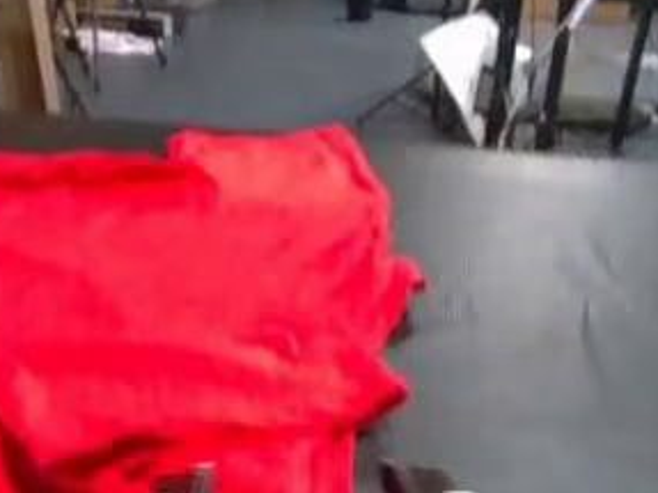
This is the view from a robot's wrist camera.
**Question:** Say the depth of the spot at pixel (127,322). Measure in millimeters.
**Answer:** 336 mm

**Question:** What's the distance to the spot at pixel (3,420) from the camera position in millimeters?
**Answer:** 260 mm

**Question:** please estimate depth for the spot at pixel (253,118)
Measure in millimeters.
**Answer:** 3493 mm

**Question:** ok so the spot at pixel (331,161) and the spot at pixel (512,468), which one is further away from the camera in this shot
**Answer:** the spot at pixel (331,161)

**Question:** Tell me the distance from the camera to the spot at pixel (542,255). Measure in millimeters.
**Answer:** 448 mm

